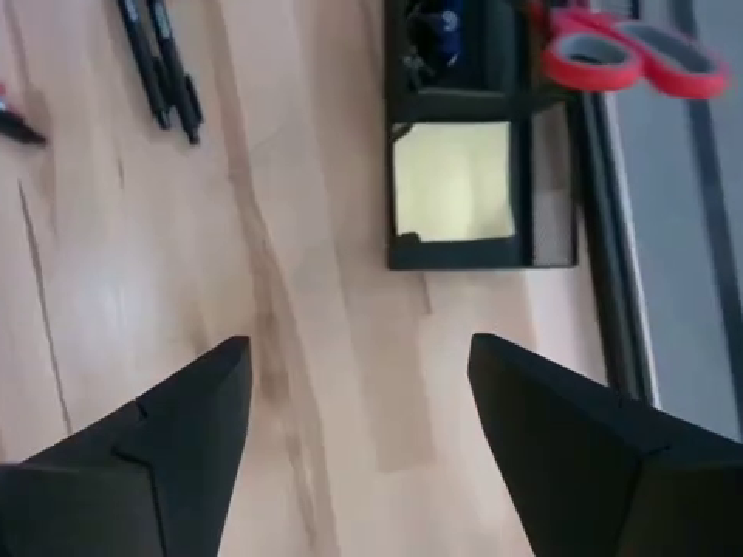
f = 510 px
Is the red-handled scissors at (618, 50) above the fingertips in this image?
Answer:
Yes.
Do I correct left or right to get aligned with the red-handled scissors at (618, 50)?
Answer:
Right, judging by the image.
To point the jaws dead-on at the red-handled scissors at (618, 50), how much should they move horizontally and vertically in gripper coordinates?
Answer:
It's 11.7 cm right and 7.2 cm up in the gripper's frame.
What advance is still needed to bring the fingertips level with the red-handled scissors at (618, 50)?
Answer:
That'd be 14.5 cm.
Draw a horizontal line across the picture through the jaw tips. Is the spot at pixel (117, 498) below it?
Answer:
Yes.
